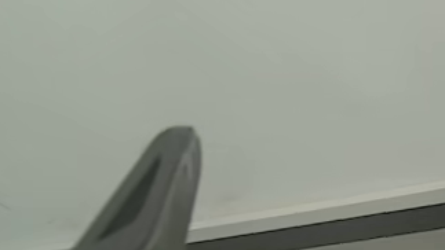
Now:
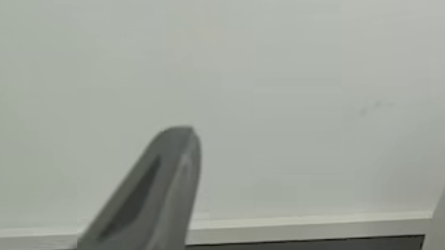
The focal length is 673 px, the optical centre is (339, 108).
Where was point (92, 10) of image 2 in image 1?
out of view
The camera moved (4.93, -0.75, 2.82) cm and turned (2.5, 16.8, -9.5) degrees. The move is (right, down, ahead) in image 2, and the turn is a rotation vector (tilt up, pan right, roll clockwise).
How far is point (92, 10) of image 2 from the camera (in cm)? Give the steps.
In image 1: out of view, so can't triangulate
Estimated depth ≈ 65.2 cm
